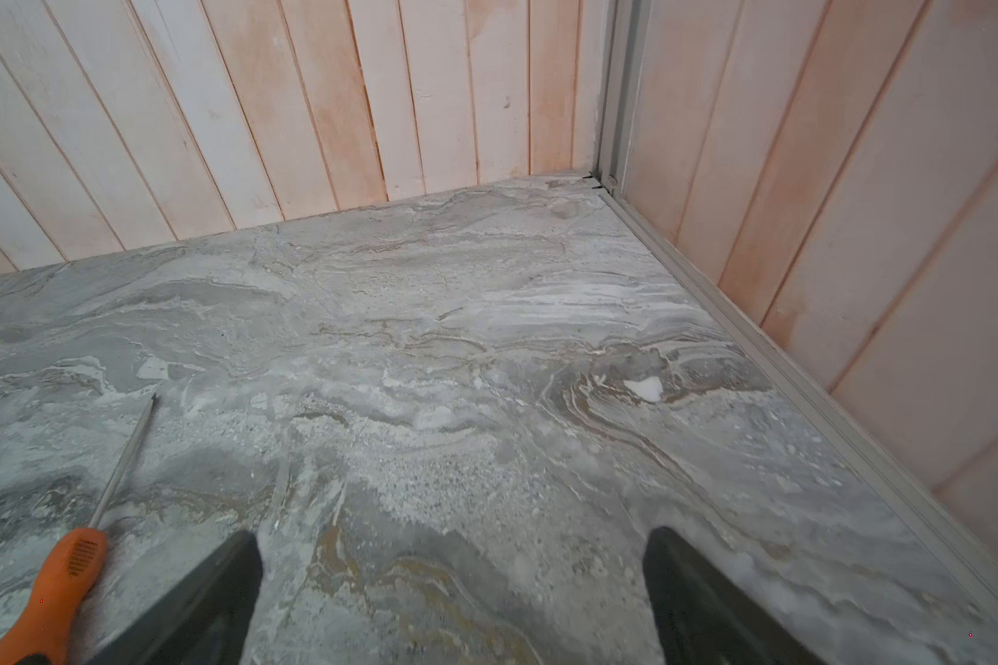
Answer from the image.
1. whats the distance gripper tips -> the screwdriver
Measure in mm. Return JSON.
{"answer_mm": 201}
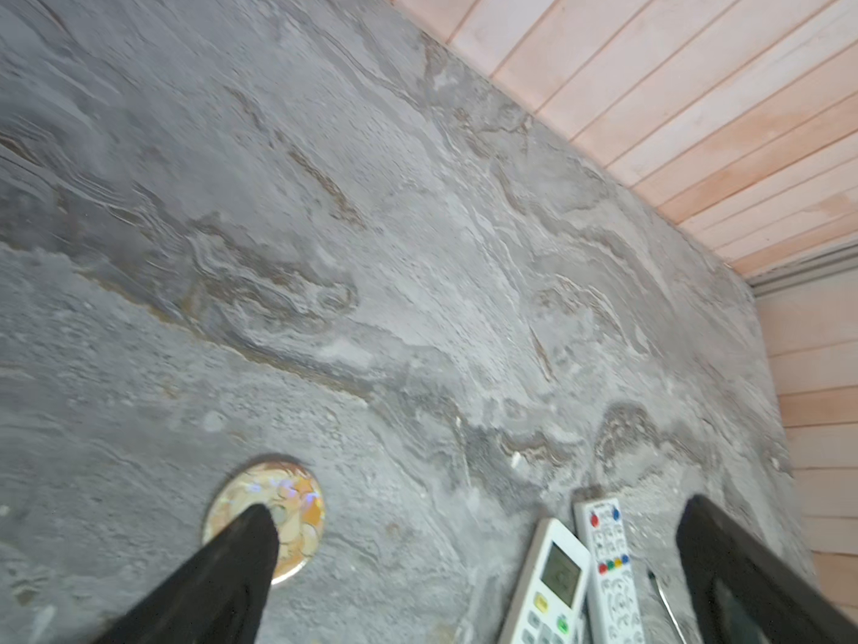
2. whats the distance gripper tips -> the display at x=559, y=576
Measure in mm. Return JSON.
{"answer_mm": 269}
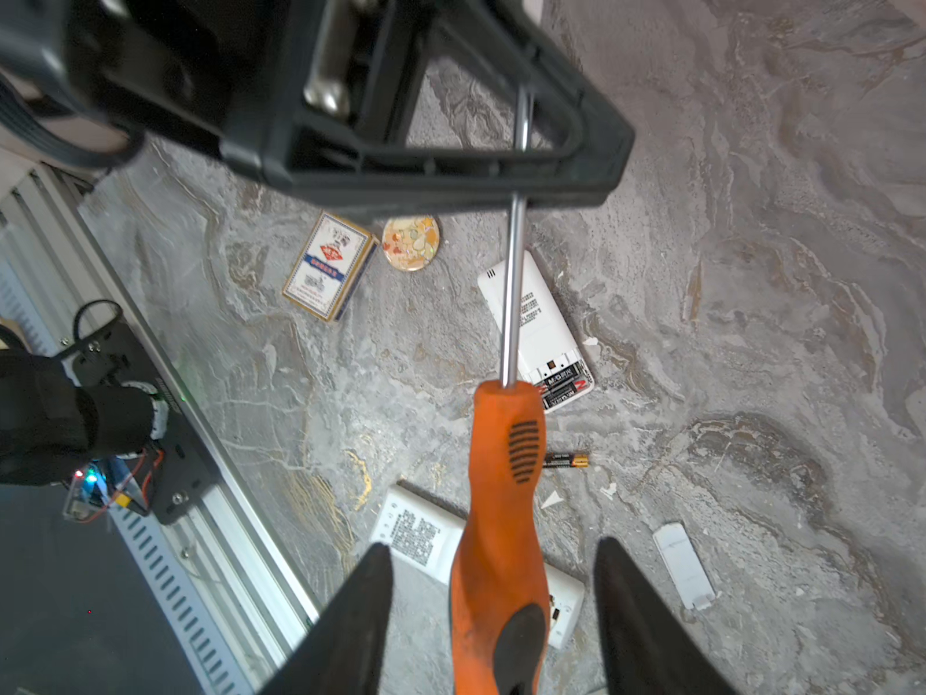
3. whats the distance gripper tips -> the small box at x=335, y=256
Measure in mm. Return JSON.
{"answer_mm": 330}
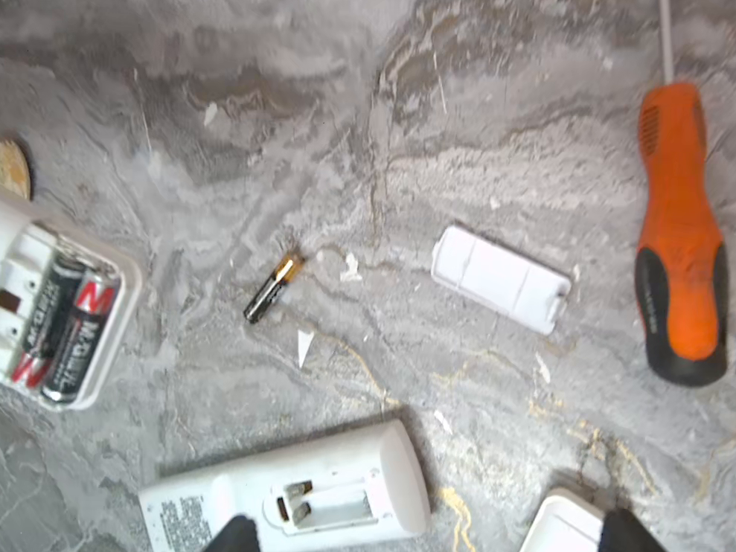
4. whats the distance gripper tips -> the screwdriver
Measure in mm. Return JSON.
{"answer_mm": 125}
